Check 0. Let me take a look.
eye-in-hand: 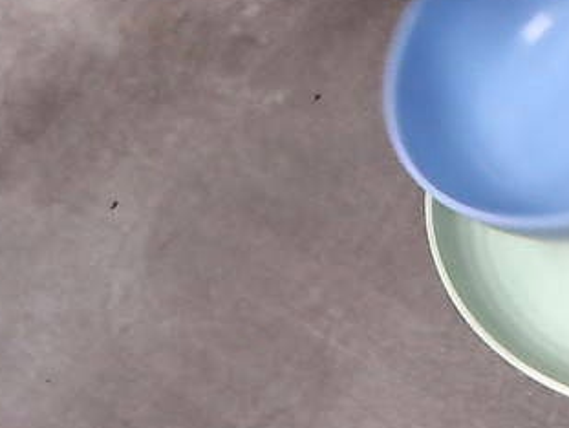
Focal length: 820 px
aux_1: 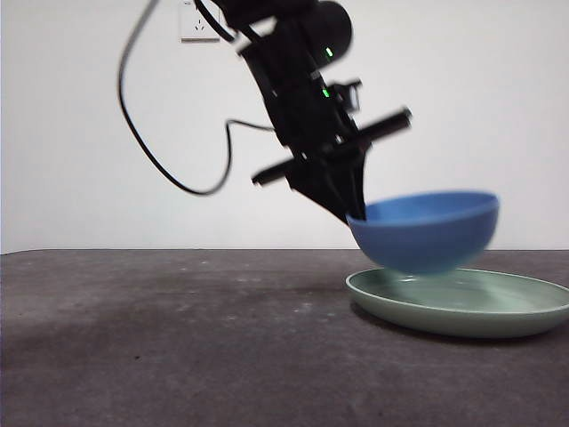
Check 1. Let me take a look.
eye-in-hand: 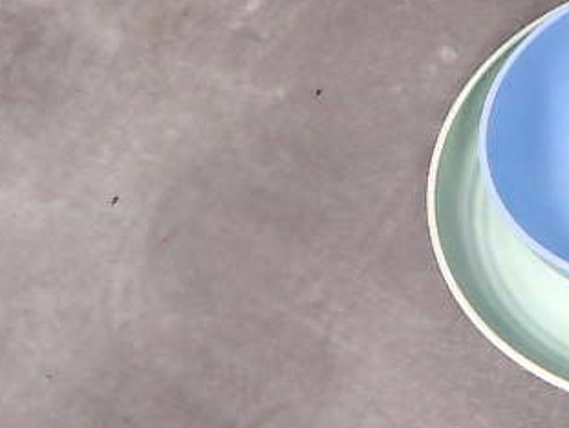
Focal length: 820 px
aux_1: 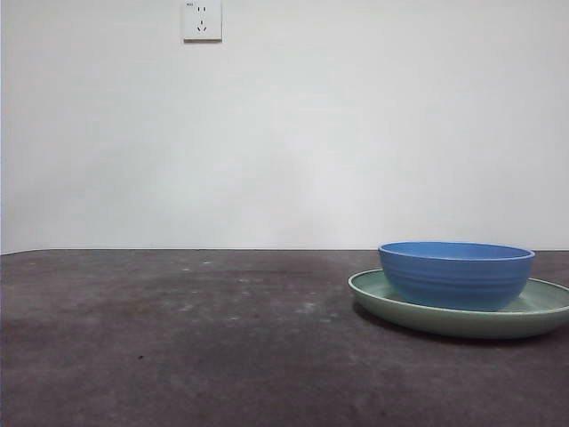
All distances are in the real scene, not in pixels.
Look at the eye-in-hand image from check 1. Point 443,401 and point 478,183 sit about 100 mm from each other.
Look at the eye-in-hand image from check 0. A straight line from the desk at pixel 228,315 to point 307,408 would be 64 mm long.
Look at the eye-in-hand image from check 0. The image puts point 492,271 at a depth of 345 mm.
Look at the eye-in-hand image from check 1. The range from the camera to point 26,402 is 406 mm.
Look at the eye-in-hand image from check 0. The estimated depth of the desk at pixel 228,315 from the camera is 390 mm.
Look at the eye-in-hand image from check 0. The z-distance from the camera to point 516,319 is 332 mm.
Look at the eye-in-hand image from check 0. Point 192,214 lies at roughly 427 mm from the camera.
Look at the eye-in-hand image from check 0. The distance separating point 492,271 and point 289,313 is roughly 95 mm.
